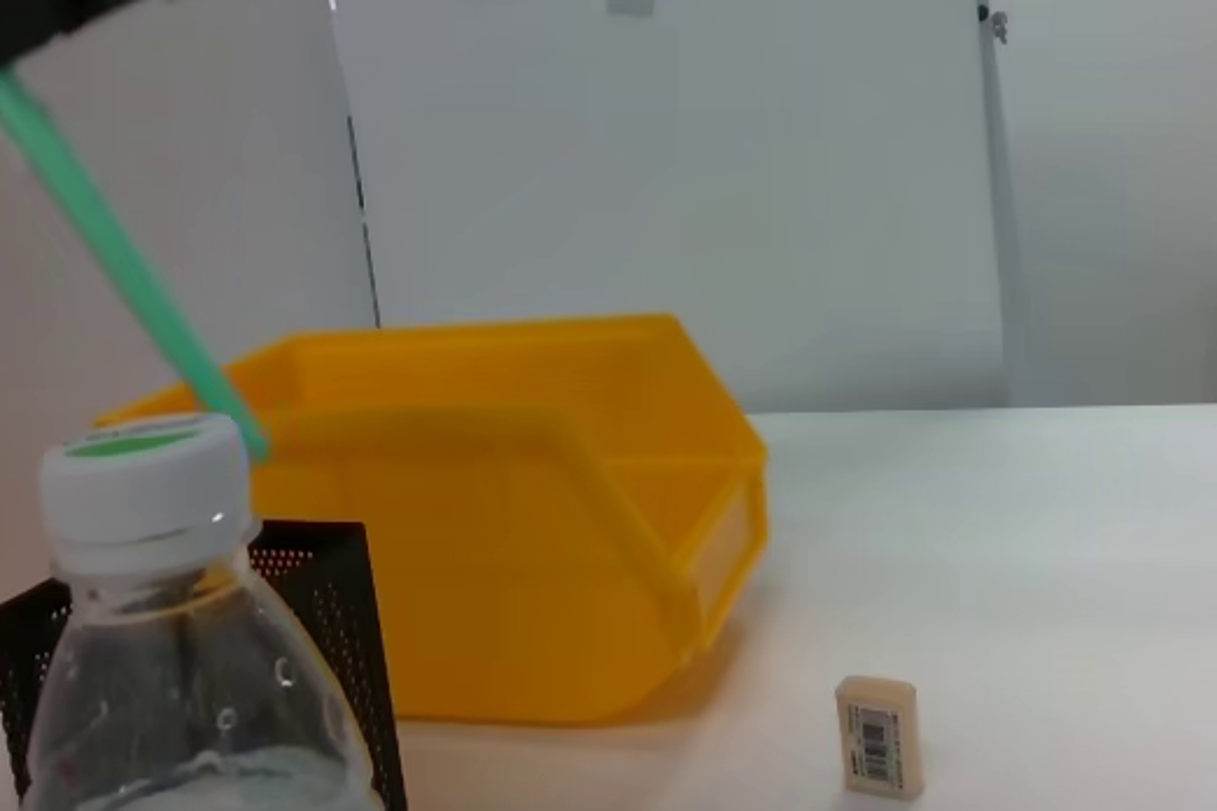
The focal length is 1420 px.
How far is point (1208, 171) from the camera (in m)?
2.625
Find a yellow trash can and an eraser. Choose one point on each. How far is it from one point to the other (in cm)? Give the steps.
Yellow trash can: at (558, 511), depth ≈ 46.8 cm
Eraser: at (877, 732), depth ≈ 42.8 cm
Gap in the image plane ≈ 11.3 cm
Depth gap = 46.8 - 42.8 = 4.0 cm
Straight-line distance = √(gap in the image plane² + depth gap²) = √(11.3² + 4.0²) = 12.0 cm
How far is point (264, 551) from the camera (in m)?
0.410
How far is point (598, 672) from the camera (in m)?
0.483
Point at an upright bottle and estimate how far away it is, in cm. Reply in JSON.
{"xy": [152, 623], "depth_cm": 22.7}
